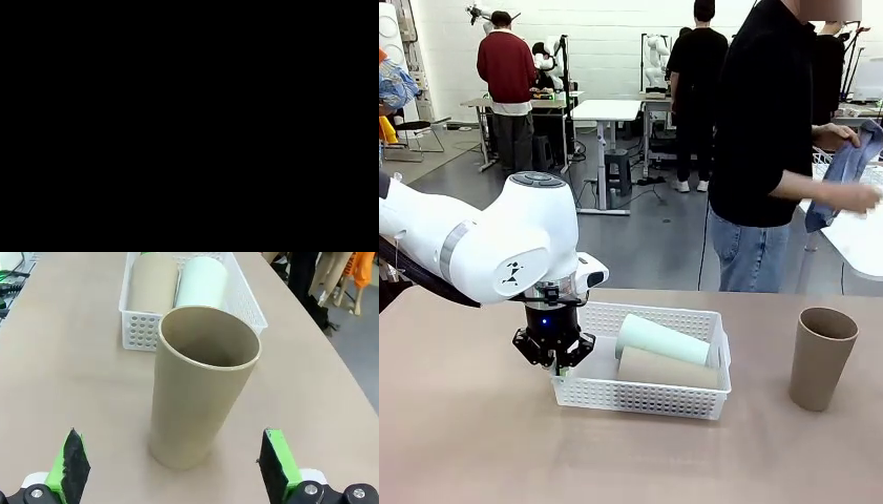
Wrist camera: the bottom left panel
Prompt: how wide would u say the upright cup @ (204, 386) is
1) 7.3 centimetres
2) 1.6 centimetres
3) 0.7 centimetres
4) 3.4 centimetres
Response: 1

